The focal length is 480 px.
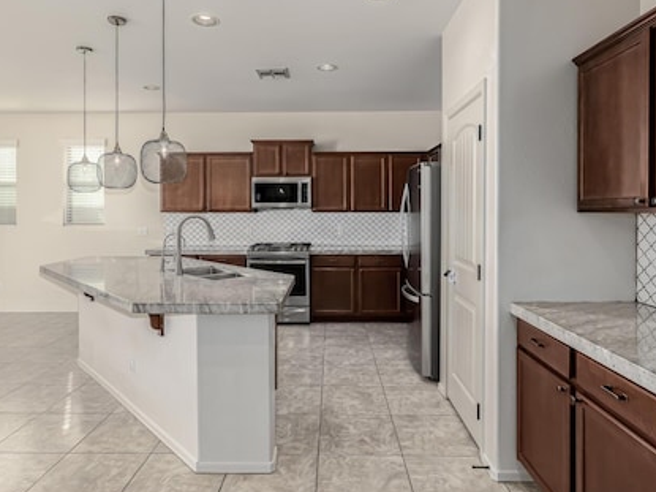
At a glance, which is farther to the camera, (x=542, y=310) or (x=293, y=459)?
(x=293, y=459)

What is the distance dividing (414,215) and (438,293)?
65cm

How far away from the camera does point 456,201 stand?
126 inches

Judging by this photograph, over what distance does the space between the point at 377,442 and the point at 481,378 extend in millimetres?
719

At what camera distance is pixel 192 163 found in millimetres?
6081

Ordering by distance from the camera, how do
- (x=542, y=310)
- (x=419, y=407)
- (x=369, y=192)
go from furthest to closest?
(x=369, y=192) → (x=419, y=407) → (x=542, y=310)

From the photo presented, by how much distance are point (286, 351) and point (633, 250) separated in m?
3.18

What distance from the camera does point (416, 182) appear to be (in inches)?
153

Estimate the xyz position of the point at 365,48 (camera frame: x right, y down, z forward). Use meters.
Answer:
(0.31, -1.62, 3.86)

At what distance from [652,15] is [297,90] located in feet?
12.7

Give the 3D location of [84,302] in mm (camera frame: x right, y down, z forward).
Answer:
(-2073, 476, 4129)

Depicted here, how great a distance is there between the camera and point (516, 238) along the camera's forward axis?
2.42 meters

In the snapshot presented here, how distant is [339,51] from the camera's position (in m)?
3.94

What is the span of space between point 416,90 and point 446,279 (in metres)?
2.64

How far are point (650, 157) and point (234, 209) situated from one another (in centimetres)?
491

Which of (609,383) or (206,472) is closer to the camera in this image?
(609,383)

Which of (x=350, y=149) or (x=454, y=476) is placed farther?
(x=350, y=149)

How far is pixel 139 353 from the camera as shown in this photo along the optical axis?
321 centimetres

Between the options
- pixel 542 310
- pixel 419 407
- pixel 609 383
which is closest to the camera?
pixel 609 383

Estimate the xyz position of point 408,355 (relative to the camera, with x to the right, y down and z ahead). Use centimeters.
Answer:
(75, 101, 457)

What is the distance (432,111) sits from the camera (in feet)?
20.7

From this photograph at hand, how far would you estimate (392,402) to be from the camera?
11.5 feet

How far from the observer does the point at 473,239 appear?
2.79m
